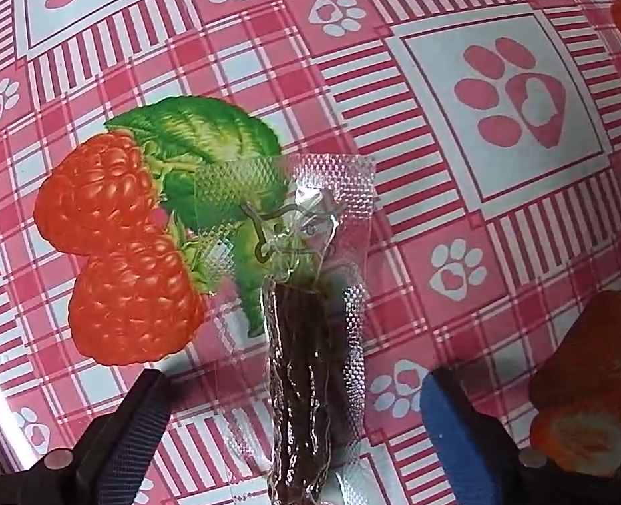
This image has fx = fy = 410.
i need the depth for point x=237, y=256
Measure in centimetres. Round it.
12 cm.
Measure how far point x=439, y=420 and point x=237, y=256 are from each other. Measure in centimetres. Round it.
7 cm.
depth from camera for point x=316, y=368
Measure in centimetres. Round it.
11 cm.
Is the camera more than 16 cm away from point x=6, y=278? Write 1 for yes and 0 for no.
0
